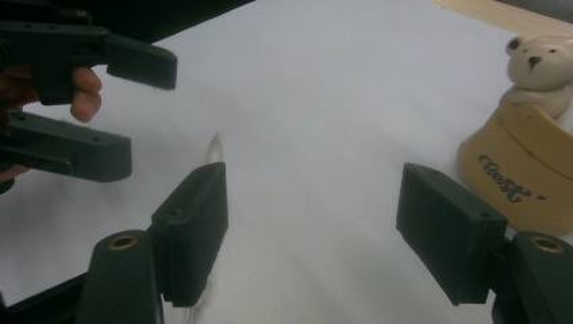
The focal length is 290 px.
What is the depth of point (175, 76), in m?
0.190
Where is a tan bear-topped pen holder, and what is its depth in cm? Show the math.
Location: (522, 168)
Edge pixels: (514, 38), (514, 227)
Size in the image = 227 − 38 = 189 px
True size ≈ 10.8 cm
Distance from the camera = focal length × true size / size in the image = 290 × 10.8 / 189 = 16.6 cm
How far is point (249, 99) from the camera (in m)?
0.285
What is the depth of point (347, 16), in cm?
36.4
